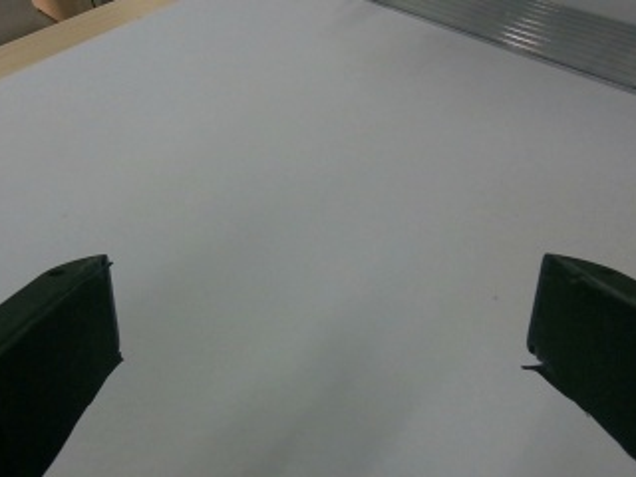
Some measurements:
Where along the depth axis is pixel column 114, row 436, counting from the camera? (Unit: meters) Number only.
0.156
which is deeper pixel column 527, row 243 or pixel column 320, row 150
pixel column 320, row 150
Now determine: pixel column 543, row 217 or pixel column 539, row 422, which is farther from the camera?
pixel column 543, row 217
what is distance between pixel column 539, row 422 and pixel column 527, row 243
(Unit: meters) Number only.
0.090
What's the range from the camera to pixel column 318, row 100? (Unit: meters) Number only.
0.294
